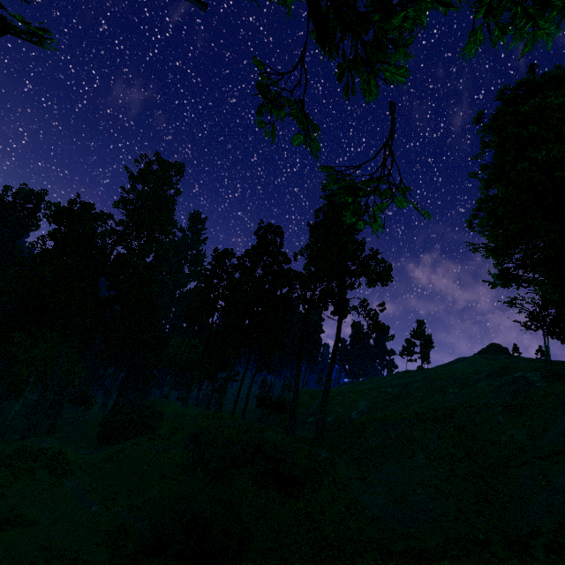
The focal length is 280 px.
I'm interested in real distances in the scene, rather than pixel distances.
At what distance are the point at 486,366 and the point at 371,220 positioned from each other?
5340cm

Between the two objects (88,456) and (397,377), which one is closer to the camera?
(88,456)

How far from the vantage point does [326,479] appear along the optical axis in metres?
22.4

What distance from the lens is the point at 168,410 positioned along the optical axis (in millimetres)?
42344

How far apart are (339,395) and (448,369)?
20424mm

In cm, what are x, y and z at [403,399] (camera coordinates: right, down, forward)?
(1699, 1637, 3953)

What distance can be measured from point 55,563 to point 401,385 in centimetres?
4447

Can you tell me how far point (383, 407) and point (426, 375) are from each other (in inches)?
493

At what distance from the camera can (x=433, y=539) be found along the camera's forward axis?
1683 cm

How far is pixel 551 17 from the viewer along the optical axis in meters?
1.74

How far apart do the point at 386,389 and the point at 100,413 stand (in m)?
66.1

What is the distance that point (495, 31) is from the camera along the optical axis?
175 cm

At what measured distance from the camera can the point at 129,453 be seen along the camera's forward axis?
2966cm

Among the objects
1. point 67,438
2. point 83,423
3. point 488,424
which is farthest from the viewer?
point 83,423

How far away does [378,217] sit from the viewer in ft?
7.97

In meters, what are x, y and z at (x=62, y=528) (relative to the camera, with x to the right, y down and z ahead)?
(-15.03, 16.78, 19.28)

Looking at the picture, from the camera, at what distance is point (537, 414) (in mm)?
25328

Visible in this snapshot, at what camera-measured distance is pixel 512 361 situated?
47.8 meters

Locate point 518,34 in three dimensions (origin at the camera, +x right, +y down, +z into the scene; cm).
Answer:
(148, -155, 177)

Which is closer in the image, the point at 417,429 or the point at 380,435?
the point at 417,429

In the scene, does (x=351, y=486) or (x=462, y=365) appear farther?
(x=462, y=365)

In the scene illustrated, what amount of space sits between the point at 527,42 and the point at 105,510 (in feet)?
107

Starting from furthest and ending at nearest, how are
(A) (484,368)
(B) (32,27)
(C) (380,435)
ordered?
1. (A) (484,368)
2. (C) (380,435)
3. (B) (32,27)
